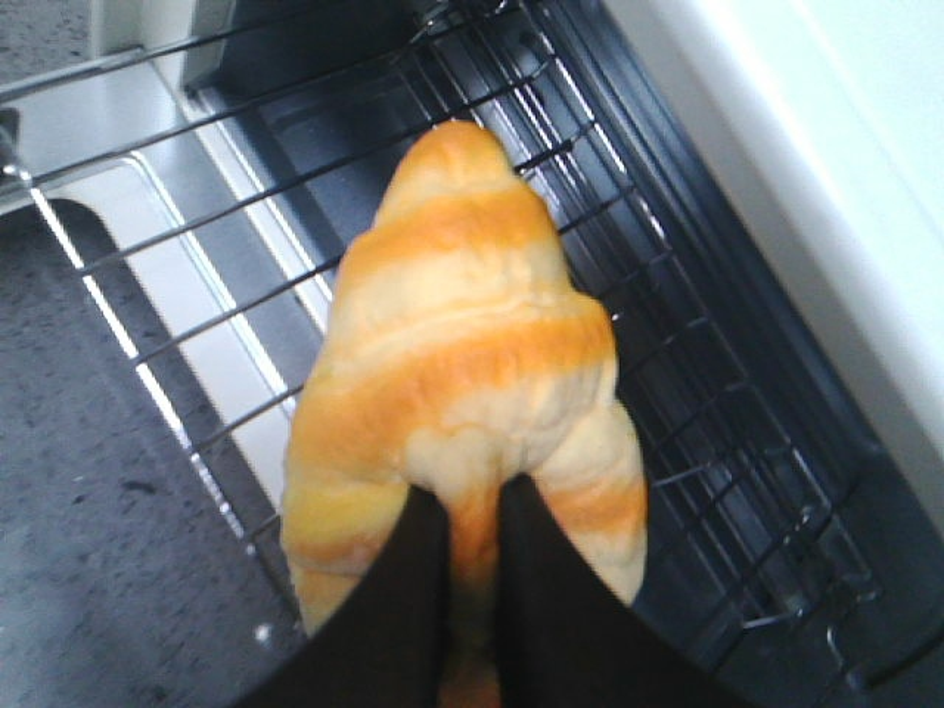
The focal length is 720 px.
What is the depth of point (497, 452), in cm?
11.5
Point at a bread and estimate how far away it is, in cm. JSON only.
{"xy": [463, 375], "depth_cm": 11.5}
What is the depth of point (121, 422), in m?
0.220
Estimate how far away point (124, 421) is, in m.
0.221
